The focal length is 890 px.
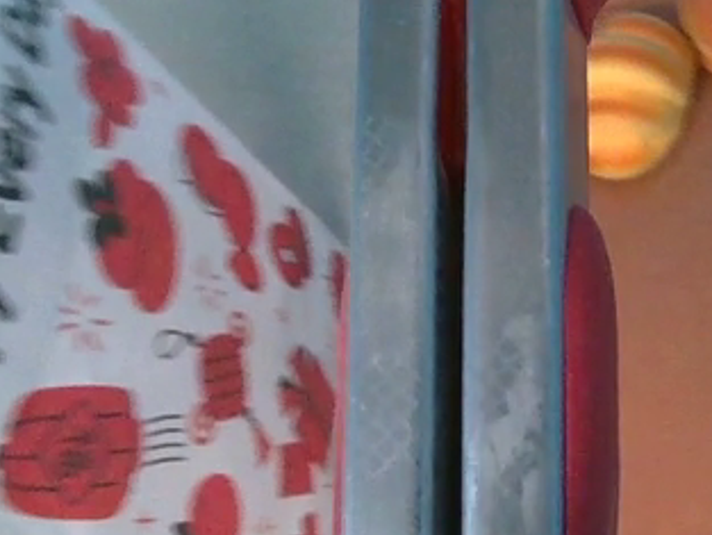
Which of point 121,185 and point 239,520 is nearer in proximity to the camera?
point 121,185

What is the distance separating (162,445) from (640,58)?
11.60 inches

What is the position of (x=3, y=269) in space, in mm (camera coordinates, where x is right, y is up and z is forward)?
(-103, -2, 276)

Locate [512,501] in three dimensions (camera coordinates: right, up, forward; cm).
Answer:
(1.1, -1.7, 6.2)

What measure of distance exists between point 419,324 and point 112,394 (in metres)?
0.261

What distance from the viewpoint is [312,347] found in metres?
0.456

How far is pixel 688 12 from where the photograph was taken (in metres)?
0.462

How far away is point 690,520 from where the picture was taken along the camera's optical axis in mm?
378

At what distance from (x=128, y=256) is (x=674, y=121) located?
0.279m

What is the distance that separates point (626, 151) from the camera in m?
0.448

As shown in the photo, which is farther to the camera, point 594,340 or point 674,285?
point 674,285

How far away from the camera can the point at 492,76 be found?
0.236ft

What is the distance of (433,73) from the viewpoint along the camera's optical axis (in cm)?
7.5

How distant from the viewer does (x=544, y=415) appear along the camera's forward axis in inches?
2.48

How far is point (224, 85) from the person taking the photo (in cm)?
63.1

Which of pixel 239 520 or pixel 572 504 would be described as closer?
pixel 572 504

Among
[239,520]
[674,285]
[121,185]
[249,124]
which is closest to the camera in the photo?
[121,185]

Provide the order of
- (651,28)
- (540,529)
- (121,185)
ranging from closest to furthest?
(540,529), (121,185), (651,28)

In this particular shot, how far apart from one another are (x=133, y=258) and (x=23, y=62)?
7.2 centimetres

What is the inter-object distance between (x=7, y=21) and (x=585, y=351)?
28.4cm

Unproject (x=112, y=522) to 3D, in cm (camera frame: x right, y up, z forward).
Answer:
(-8.3, -8.8, 30.8)

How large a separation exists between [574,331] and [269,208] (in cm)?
38.7

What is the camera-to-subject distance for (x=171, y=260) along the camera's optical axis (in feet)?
1.170
